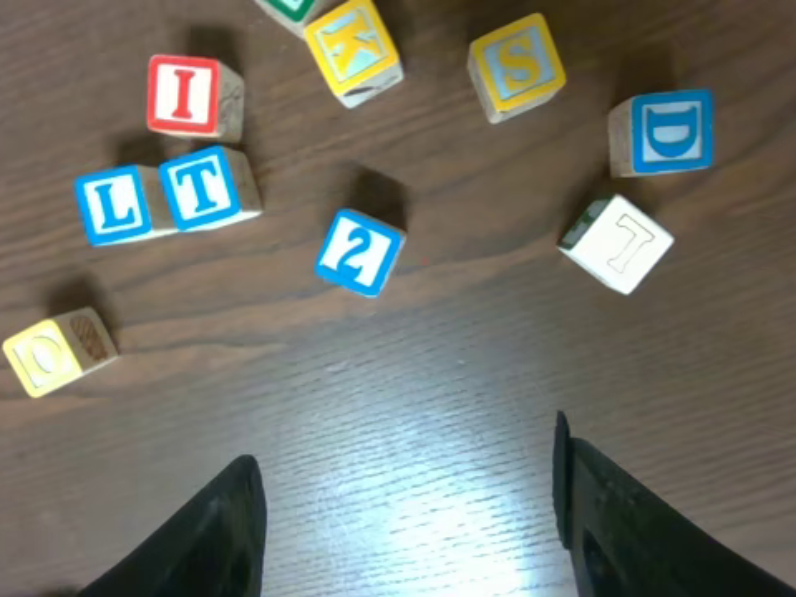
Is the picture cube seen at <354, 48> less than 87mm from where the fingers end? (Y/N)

N.

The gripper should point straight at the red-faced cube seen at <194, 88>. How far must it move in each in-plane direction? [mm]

Needs 85mm to the left and 57mm up to point at the red-faced cube seen at <194, 88>.

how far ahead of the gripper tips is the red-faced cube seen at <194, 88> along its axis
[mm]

Close to 165mm.

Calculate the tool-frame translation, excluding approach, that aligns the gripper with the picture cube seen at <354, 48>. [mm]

The alignment correction needed for the picture cube seen at <354, 48> in gripper coordinates is 19mm to the left and 72mm up.

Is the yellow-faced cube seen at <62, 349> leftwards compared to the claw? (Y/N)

Y.

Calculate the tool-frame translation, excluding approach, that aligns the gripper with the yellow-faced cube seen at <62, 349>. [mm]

To line the gripper up with the yellow-faced cube seen at <62, 349> in its own frame, it should move 155mm to the left and 53mm down.

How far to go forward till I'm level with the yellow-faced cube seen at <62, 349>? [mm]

The yellow-faced cube seen at <62, 349>: 141mm.

